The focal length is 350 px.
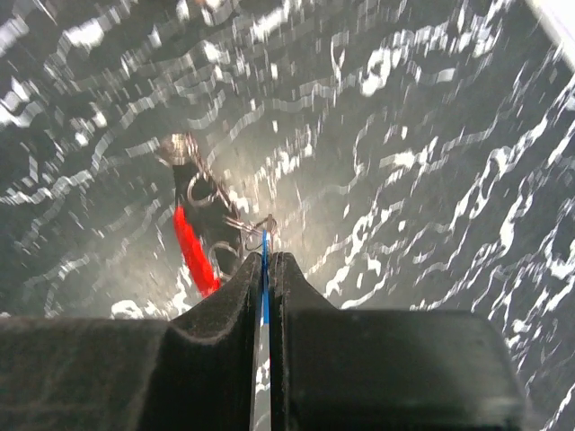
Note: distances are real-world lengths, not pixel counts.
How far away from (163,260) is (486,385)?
1.007 ft

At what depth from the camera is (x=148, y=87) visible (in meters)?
0.298

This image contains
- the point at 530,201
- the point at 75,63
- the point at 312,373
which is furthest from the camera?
the point at 530,201

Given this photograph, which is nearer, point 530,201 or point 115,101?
point 115,101

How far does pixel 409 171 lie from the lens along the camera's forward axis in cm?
34.7

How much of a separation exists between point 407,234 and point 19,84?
1.191ft

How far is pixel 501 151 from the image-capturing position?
1.196ft

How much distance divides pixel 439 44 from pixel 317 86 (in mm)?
133

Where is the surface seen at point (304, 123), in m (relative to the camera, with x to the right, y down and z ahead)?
(0.015, -0.088, 0.325)

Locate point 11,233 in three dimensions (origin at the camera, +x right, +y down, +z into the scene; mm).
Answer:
(-227, 12, 286)

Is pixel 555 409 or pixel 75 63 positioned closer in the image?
pixel 75 63

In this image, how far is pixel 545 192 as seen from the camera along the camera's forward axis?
1.240 ft

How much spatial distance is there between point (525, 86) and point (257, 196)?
0.302 m

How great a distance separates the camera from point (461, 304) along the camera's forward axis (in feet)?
1.209

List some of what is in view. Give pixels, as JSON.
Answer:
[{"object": "keyring", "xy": [190, 247]}]

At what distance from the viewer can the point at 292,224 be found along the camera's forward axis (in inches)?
12.94

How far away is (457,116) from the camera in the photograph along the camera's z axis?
1.157 ft

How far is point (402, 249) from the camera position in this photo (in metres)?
0.351
